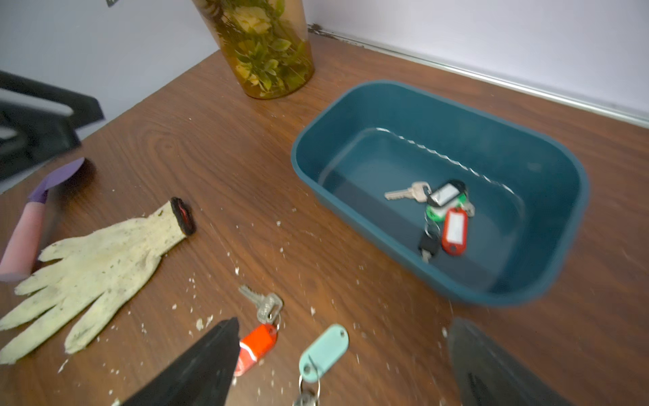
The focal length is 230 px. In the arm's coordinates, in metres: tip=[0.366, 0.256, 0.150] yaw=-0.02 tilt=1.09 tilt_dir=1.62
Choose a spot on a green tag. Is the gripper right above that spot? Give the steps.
Green tag: pixel (328, 348)
Spot straight below the gripper: (354, 358)
Error right in the picture: about -0.023 m
Error up in the picture: about 0.007 m
Picture right, in the arm's axes = (cos(yaw), sin(yaw)) = (cos(-0.02), sin(-0.02)) = (1.000, -0.020)
Picture up, in the arm's axes = (-sin(yaw), cos(yaw)) = (0.020, 1.000)
Move = error right * picture right + error up * picture up = -0.023 * (1.000, -0.020) + 0.007 * (0.020, 1.000) = (-0.023, 0.007) m
New position = tip + move = (0.366, 0.256) + (-0.023, 0.007) = (0.343, 0.263) m
Length of the move = sqrt((-0.023)^2 + 0.007^2) = 0.024 m
Lined up (within 0.02 m)? 0.024 >= 0.02, so no
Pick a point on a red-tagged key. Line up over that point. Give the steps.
Red-tagged key: pixel (258, 343)
Spot straight below the gripper: (354, 358)
Error right in the picture: about -0.090 m
Error up in the picture: about 0.011 m
Picture right, in the arm's axes = (cos(yaw), sin(yaw)) = (cos(-0.02), sin(-0.02)) = (1.000, -0.020)
Picture up, in the arm's axes = (-sin(yaw), cos(yaw)) = (0.020, 1.000)
Move = error right * picture right + error up * picture up = -0.090 * (1.000, -0.020) + 0.011 * (0.020, 1.000) = (-0.090, 0.013) m
New position = tip + move = (0.366, 0.256) + (-0.090, 0.013) = (0.276, 0.269) m
Length of the move = sqrt((-0.090)^2 + 0.013^2) = 0.091 m
Lined up already (within 0.02 m)? 0.091 >= 0.02, so no
